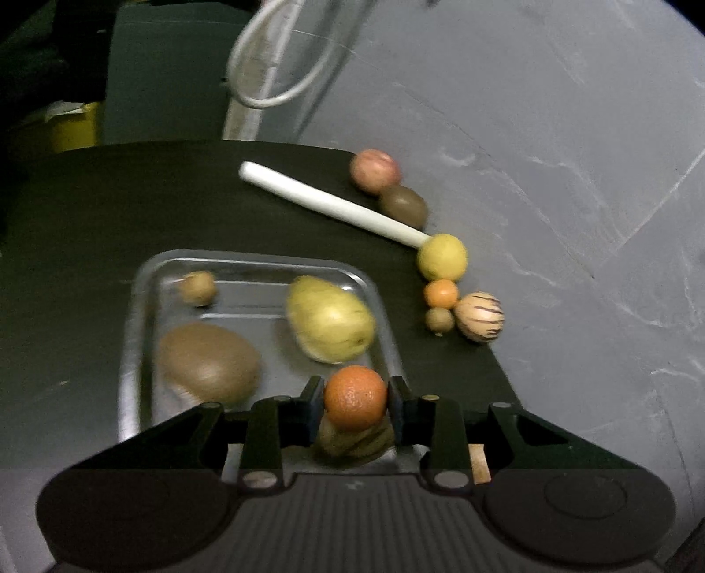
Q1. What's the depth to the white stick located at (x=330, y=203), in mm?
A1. 345 mm.

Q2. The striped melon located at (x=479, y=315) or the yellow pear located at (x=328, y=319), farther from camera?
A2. The striped melon is the more distant one.

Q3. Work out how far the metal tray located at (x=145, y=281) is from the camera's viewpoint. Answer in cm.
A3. Roughly 21.1 cm.

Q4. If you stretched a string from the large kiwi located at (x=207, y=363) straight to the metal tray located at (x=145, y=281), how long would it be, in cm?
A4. I get 9.9 cm.

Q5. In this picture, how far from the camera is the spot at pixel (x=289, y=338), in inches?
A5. The depth is 10.0 in.

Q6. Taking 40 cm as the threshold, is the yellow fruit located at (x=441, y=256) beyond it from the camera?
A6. No.

